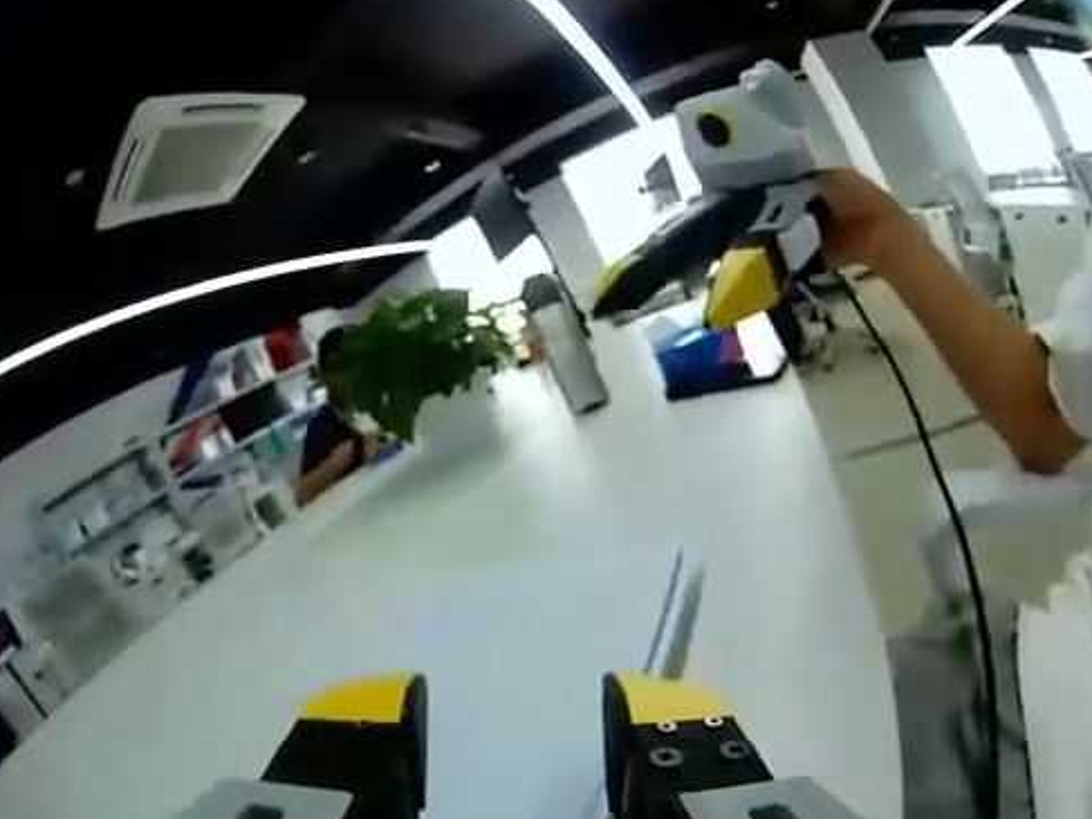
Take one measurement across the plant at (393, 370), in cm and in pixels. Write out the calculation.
Actual size ~ 26.3 cm
Endpoints: (348, 407), (469, 311)
Apparent size = sqrt((469 - 348)**2 + (407 - 311)**2) = 154 px
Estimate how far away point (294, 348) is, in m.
5.685
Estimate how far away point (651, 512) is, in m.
0.366
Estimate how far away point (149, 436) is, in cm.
398.0
